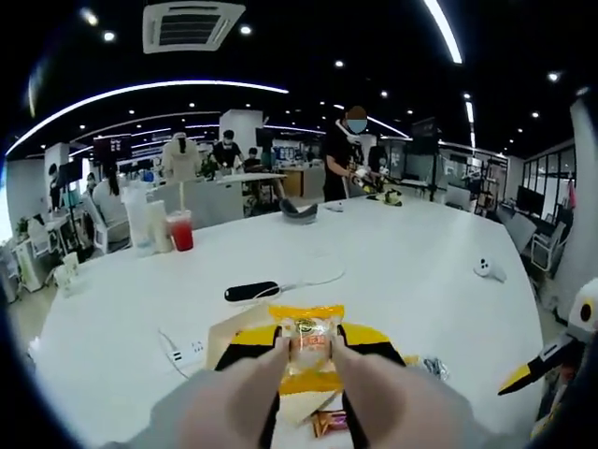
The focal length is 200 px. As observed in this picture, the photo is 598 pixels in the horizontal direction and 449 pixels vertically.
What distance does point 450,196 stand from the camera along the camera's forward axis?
393.3 cm

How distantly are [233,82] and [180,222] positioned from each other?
11.846 ft

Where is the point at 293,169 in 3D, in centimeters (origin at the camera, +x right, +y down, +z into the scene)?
(-27.4, -145.7, 449.3)

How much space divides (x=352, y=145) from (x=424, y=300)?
1.282 metres

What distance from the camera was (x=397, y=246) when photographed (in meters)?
0.635

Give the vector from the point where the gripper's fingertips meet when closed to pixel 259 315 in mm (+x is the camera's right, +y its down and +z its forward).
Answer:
(-78, 95, 190)

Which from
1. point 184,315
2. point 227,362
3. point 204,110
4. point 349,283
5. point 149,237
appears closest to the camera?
point 227,362

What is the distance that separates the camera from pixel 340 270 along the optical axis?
0.501 m

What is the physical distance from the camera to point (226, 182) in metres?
2.452

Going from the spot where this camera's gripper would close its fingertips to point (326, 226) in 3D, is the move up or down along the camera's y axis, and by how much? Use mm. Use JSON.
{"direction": "up", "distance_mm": 70}

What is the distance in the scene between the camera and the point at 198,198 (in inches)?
47.94

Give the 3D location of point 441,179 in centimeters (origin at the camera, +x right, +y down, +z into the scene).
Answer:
(401.1, -154.7, 466.4)

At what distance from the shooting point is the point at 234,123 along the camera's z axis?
462.8 centimetres

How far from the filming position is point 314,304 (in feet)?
1.248

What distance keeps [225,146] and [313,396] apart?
158.38 inches

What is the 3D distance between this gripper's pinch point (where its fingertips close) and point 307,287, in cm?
31.8

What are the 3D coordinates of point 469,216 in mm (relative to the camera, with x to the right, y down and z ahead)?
(1236, -114, 1102)

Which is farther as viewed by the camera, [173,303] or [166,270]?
[166,270]

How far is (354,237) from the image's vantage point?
715 millimetres

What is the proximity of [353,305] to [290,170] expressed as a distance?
4.469 meters

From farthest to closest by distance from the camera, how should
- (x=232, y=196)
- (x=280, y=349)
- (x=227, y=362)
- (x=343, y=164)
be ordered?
(x=232, y=196) > (x=343, y=164) > (x=280, y=349) > (x=227, y=362)

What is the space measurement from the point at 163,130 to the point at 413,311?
677.2cm

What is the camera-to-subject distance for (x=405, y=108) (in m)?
3.853

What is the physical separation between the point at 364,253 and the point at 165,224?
65.0cm

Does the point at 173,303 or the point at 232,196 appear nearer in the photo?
the point at 173,303

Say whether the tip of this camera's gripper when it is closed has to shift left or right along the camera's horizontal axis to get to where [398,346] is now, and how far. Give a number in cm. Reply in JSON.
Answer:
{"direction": "right", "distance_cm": 16.0}

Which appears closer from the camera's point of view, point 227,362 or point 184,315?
point 227,362
